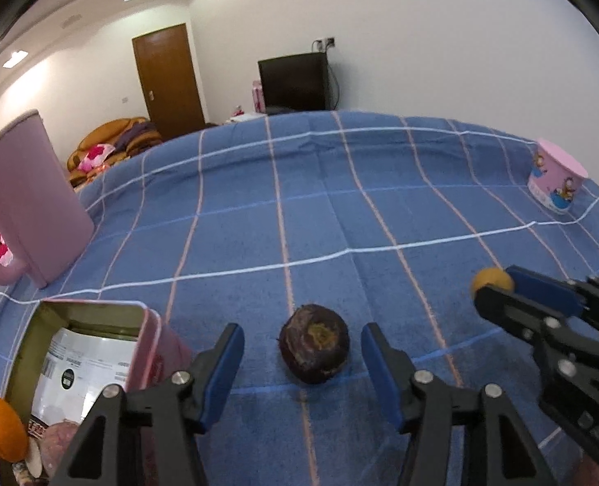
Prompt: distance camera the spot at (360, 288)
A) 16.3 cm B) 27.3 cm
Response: A

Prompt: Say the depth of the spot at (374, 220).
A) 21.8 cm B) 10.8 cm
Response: A

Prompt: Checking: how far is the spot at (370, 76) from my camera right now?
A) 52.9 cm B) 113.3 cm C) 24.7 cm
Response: B

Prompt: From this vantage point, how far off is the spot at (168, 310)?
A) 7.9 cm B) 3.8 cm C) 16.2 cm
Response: C

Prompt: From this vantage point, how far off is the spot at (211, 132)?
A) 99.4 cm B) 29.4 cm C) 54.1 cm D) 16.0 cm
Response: B

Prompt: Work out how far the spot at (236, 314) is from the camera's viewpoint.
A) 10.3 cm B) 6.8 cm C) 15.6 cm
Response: C

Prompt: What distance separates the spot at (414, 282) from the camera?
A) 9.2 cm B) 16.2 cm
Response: B

